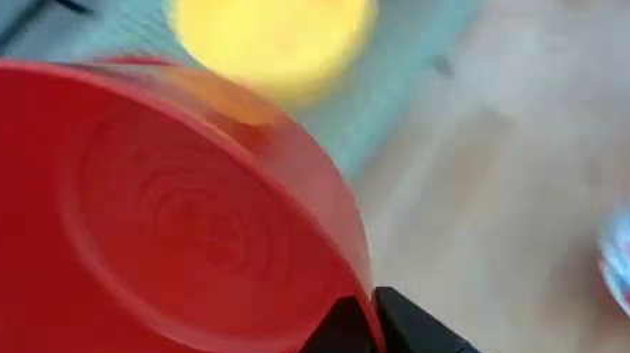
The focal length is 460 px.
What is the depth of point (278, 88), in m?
0.262
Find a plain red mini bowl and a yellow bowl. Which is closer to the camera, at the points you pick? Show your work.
Plain red mini bowl: pixel (116, 242), depth ≈ 13.8 cm
Yellow bowl: pixel (270, 21), depth ≈ 29.5 cm
Compare the depths: 13.8 < 29.5
Answer: plain red mini bowl
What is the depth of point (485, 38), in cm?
46.1
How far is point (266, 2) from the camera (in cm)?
30.0
